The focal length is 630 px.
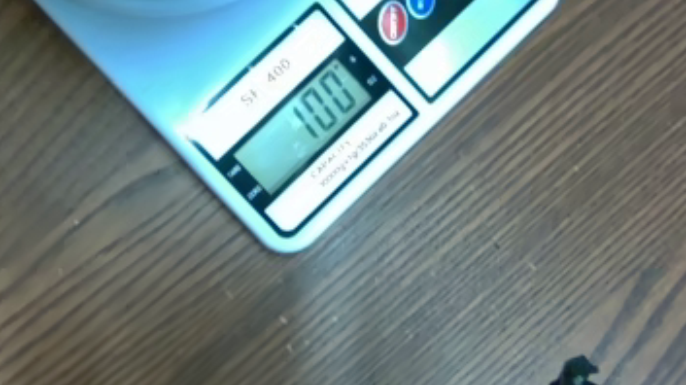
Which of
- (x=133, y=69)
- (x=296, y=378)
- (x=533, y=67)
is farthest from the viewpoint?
(x=533, y=67)

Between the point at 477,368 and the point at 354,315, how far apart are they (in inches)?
1.99

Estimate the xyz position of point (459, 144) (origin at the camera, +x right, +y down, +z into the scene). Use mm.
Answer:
(44, -19, 254)

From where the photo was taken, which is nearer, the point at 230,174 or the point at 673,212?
the point at 230,174

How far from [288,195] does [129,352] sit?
0.277 feet

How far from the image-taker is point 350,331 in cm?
24.2

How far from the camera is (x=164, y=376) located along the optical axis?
0.754 ft

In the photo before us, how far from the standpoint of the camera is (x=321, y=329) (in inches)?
9.46

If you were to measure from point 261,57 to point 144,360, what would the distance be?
12.0 cm

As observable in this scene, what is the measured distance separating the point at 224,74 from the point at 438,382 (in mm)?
140

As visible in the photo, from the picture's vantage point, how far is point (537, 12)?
248mm

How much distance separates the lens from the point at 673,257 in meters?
0.264

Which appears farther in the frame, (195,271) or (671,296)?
(671,296)

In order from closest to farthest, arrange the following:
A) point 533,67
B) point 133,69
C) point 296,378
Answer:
point 133,69 → point 296,378 → point 533,67

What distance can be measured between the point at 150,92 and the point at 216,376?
108 millimetres

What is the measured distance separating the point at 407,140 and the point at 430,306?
6.4 centimetres

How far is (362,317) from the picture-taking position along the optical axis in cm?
24.3

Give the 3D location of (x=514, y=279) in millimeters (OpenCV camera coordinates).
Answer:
(64, 33, 253)

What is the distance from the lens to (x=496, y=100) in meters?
0.258

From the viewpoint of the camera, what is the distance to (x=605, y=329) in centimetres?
25.7

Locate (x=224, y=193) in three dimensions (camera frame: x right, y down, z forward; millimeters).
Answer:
(-43, 0, 222)

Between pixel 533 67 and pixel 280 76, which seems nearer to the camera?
pixel 280 76

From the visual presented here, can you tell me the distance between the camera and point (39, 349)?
0.224m
